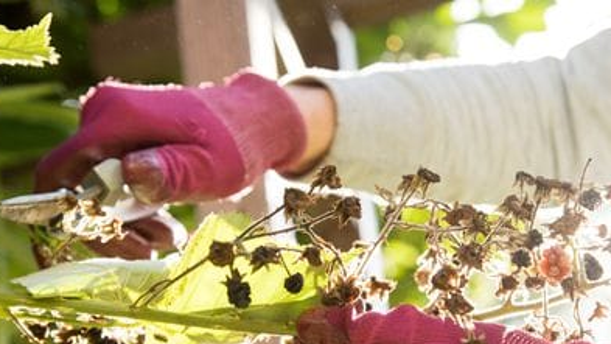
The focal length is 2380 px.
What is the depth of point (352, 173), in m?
1.52
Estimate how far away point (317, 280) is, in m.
1.11
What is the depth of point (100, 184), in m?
1.27
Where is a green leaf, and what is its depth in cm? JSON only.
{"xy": [97, 279], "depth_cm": 107.9}
